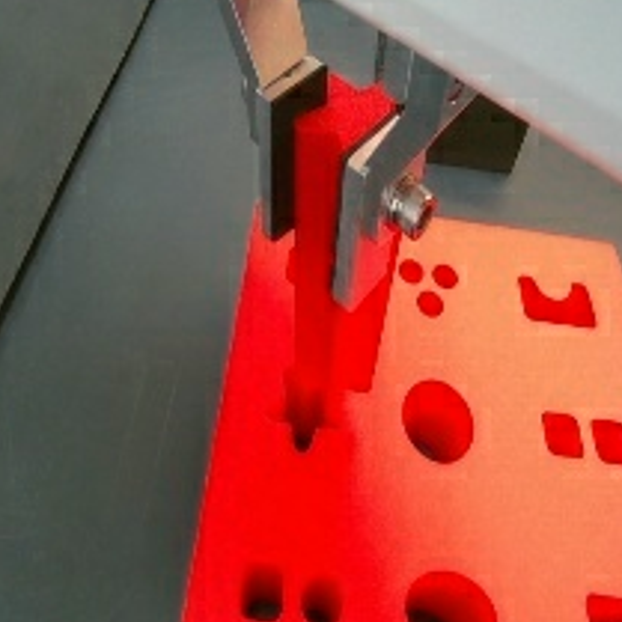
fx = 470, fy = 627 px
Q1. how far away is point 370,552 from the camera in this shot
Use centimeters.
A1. Estimated at 19.7 centimeters.

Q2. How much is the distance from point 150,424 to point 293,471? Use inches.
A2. That's roughly 4.2 inches.

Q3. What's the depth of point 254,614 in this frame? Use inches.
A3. Somewhere near 8.4 inches.

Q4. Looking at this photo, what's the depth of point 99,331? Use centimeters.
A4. It's about 30.3 centimeters away.

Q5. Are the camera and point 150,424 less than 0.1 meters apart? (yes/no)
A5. no

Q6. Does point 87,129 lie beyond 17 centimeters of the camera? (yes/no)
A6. yes

